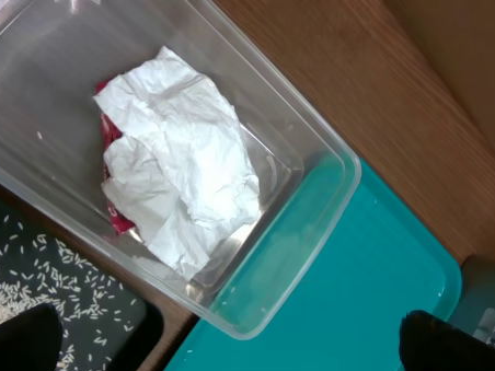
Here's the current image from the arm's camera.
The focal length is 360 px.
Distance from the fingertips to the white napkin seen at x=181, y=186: twenty-two centimetres.
